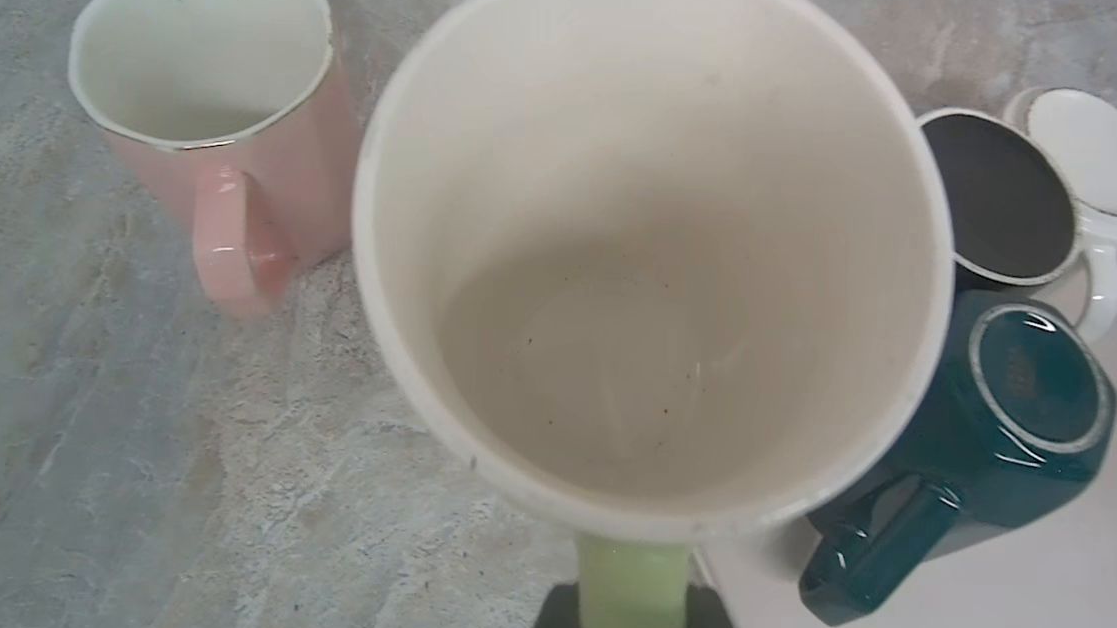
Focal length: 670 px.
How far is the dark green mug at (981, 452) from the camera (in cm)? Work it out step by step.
Physical size ≈ 11.1 cm
Edge pixels: (876, 608), (1069, 324)
Apparent size = √((1069 − 876)² + (608 − 324)²) = 343 px
Depth = focal length × physical size / apparent size = 670 × 11.1 / 343 = 21.7 cm
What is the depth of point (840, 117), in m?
0.11
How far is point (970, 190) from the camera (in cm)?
27.0
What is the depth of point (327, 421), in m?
0.28
